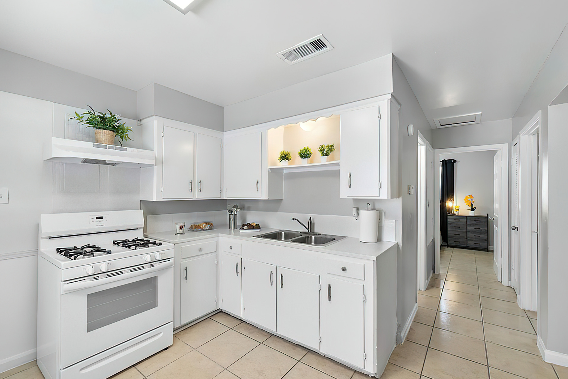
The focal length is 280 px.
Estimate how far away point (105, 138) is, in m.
2.52
